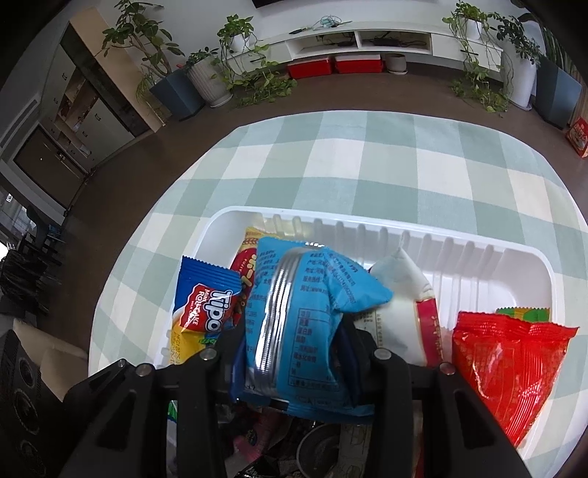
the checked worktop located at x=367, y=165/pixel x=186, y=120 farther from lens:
pixel x=186, y=120
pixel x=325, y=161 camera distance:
17.9cm
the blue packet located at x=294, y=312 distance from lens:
8.2cm
